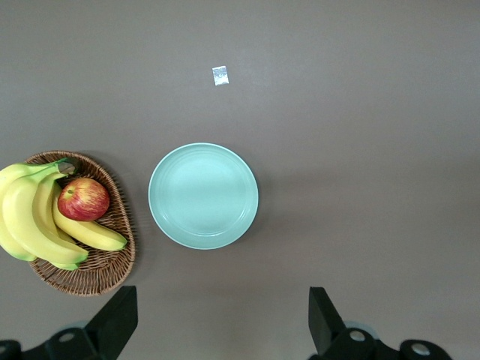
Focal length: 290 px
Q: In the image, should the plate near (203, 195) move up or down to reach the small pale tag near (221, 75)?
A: up
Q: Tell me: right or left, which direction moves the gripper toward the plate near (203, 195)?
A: left
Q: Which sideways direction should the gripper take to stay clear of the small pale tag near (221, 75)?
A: right
